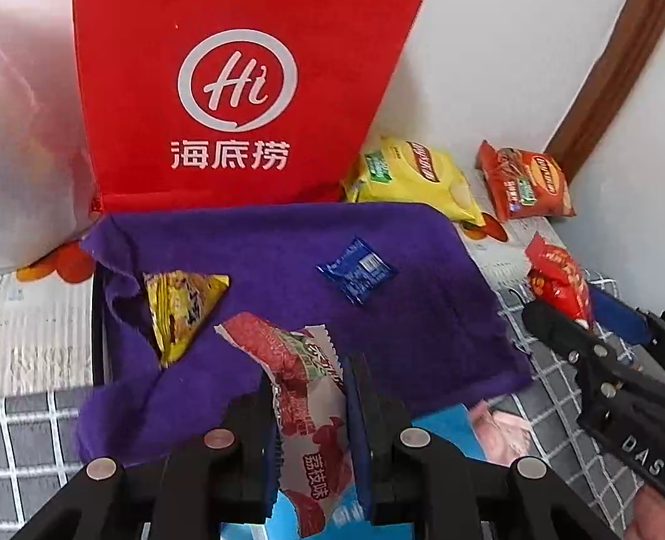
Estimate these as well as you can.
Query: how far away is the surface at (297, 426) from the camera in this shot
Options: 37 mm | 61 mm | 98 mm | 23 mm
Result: 98 mm
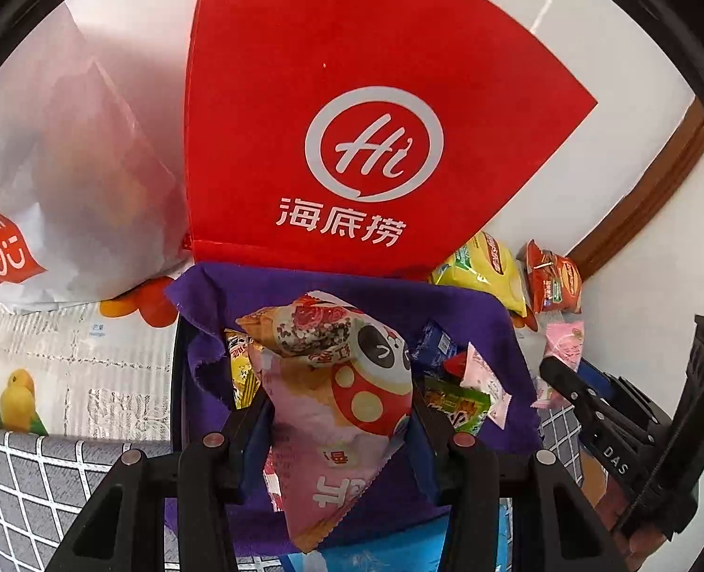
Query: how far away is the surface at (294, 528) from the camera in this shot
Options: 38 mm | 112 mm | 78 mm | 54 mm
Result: 78 mm
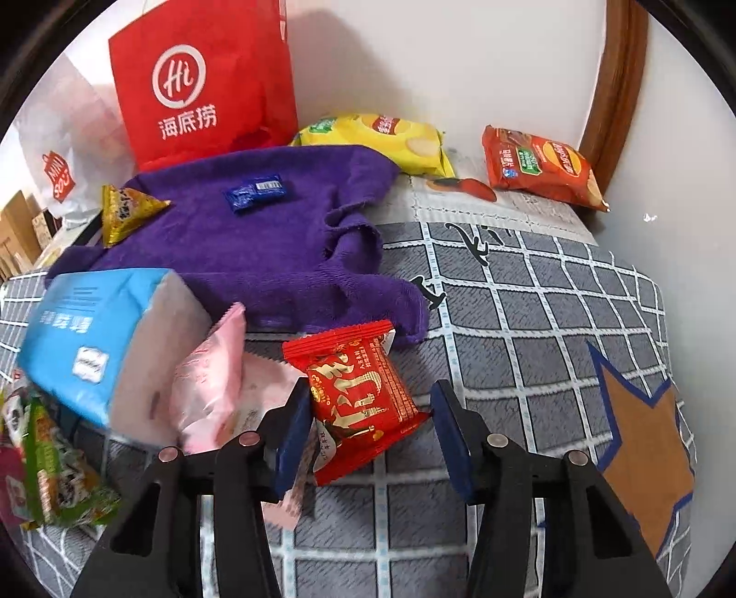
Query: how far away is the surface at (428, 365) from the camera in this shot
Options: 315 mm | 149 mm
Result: 149 mm
